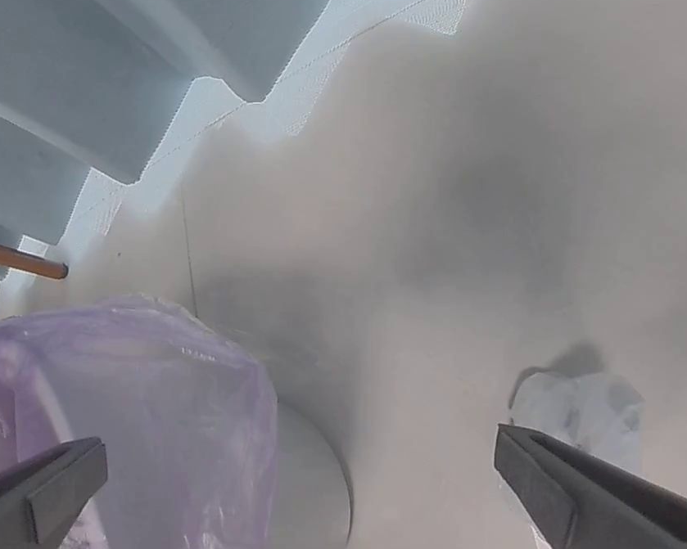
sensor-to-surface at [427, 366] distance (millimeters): 321
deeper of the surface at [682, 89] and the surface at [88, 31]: surface at [88, 31]
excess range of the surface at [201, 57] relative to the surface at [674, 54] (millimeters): 94
